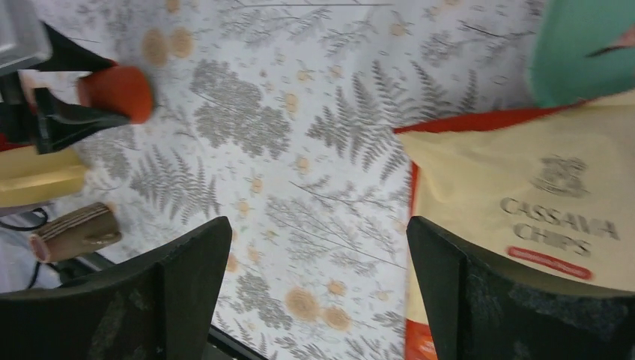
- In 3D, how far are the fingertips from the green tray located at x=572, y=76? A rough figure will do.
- 19cm.
